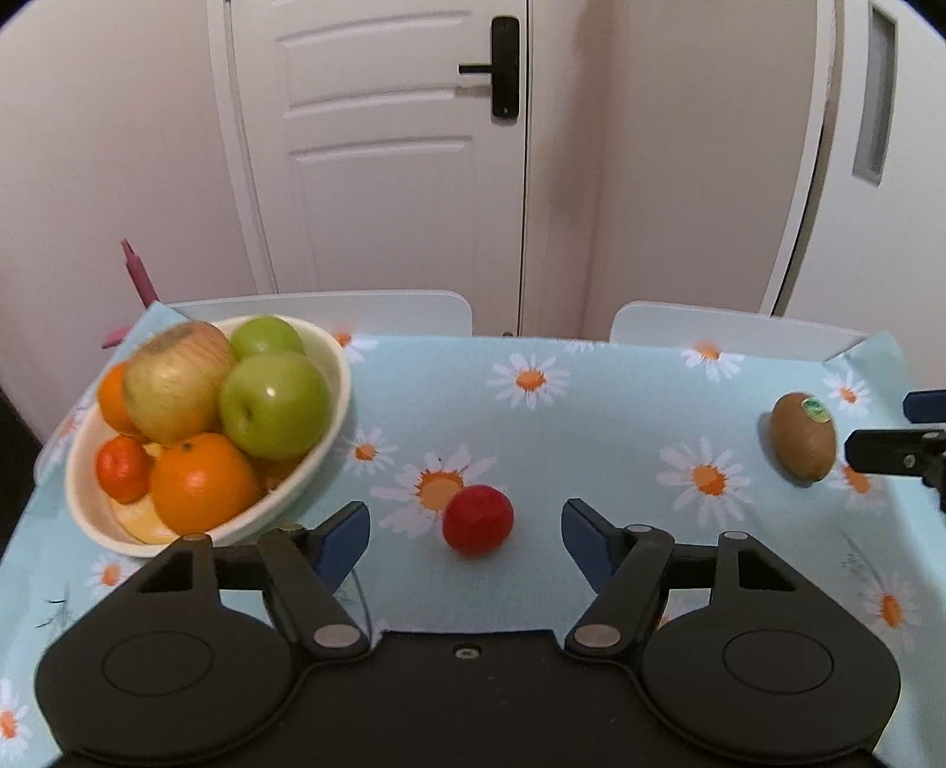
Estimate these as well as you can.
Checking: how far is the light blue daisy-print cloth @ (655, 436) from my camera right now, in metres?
approx. 0.251 m
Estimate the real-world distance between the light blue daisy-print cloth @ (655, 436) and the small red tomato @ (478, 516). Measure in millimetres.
approx. 130 mm
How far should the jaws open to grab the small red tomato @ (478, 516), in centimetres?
approx. 3.1 cm
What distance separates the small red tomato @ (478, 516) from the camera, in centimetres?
approx. 18.8 cm
